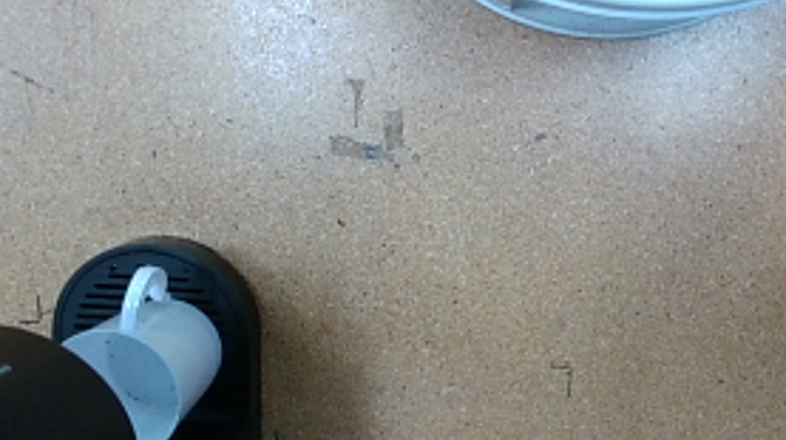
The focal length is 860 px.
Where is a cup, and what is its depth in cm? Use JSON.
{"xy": [157, 353], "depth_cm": 45.7}
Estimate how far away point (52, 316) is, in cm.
55.7
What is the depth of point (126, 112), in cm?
52.8
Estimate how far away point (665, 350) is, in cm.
55.3
